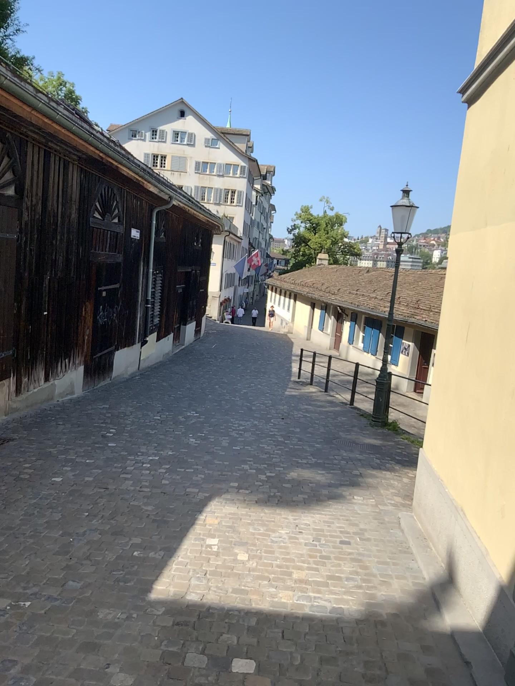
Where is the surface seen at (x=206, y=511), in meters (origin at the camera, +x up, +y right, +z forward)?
(-1.36, -0.41, 4.55)

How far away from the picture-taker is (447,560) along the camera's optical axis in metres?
3.61

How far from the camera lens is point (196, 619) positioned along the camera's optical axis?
2.92 m

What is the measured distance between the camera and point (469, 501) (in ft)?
11.1

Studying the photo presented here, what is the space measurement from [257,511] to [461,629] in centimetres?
197

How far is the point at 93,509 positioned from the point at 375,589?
2230 millimetres

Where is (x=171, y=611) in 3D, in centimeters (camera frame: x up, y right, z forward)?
(-140, -45, 298)

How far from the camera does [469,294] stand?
12.7ft

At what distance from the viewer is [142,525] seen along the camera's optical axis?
419 cm

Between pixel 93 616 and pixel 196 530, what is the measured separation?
134 cm

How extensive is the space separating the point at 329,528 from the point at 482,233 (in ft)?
7.93

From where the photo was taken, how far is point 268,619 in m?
2.97

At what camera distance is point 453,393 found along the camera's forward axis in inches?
157

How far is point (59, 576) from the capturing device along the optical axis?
3299 millimetres

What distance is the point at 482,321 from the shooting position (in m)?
3.51

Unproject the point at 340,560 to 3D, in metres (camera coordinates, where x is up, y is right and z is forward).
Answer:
(-1.46, 0.55, 3.82)
